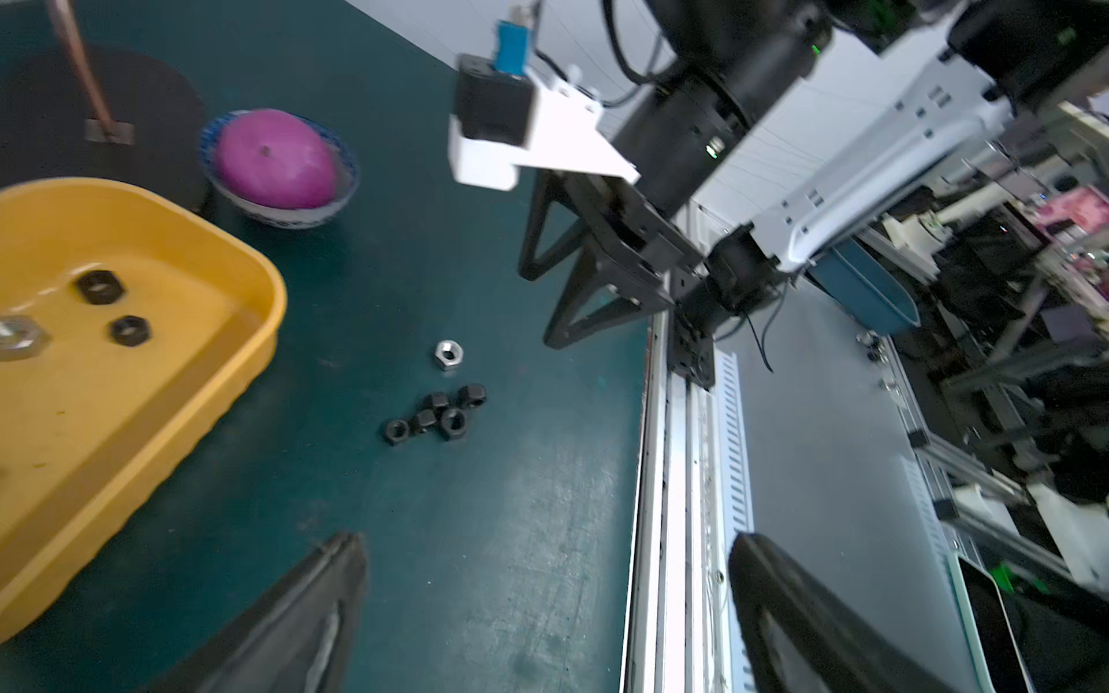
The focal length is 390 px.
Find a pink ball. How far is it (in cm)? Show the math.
Position in the image: (275, 164)
Edges: (276, 110), (276, 207)
Size in pixels = 207 - 110 = 97 px
Physical size: about 7.7 cm
Depth = focal length * physical size / size in pixels = 390 * 7.7 / 97 = 31.0 cm
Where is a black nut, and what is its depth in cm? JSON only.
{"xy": [98, 284], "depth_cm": 27.1}
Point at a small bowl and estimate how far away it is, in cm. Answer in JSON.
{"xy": [279, 218], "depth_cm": 31.4}
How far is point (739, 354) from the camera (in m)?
0.565
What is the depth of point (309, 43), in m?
0.504
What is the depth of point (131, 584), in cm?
21.7
